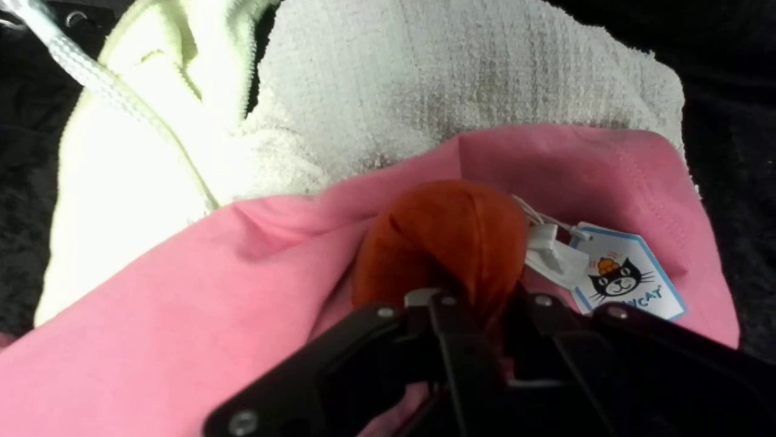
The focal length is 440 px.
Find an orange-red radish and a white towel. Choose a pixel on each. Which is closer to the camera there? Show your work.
Orange-red radish: at (449, 234), depth: about 14.8 cm
White towel: at (412, 85), depth: about 19.4 cm
Depths: 14.8 < 19.4
Closer to the camera: orange-red radish
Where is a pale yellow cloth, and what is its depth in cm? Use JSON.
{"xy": [110, 176], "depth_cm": 22.0}
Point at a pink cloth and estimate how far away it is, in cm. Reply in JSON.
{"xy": [254, 285], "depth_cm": 18.5}
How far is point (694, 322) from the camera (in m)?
0.180
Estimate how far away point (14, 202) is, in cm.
25.1
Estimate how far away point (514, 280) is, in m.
0.145
